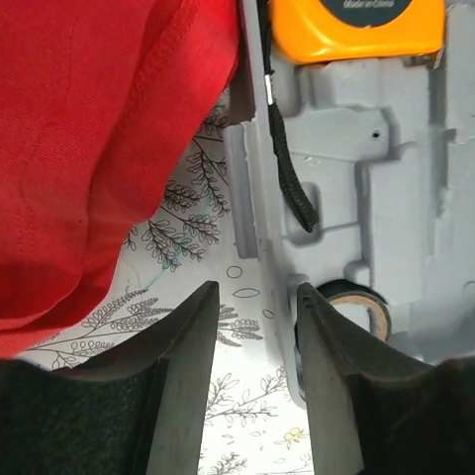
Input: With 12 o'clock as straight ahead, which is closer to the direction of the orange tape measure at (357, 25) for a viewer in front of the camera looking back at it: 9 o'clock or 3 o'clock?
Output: 9 o'clock
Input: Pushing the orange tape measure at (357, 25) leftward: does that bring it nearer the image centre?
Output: yes
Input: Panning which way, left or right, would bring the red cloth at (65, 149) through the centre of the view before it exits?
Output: left
